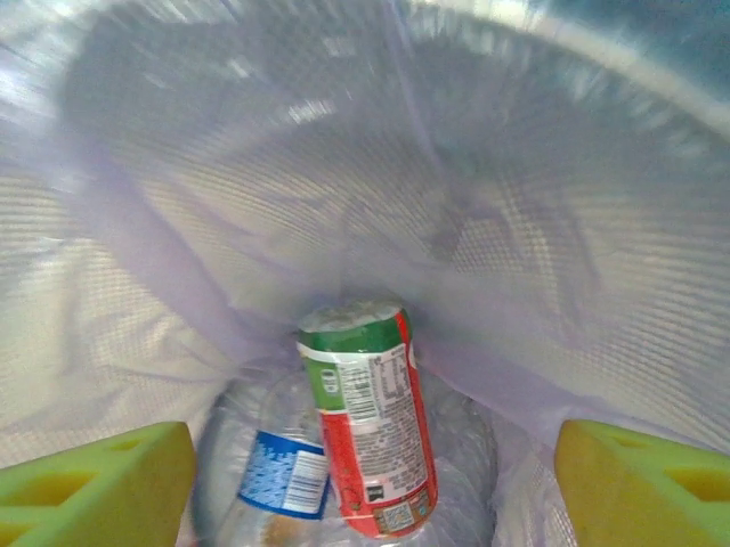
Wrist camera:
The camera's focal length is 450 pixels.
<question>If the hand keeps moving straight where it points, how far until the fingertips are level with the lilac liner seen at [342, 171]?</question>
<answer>About 3.2 in.</answer>
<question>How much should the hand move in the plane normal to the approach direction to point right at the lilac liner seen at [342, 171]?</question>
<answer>Left 0.4 in, then up 1.5 in.</answer>
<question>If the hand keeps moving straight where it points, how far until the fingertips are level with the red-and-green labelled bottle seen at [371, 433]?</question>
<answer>About 4.1 in.</answer>
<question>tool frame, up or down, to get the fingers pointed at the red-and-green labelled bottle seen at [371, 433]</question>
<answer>Down.</answer>
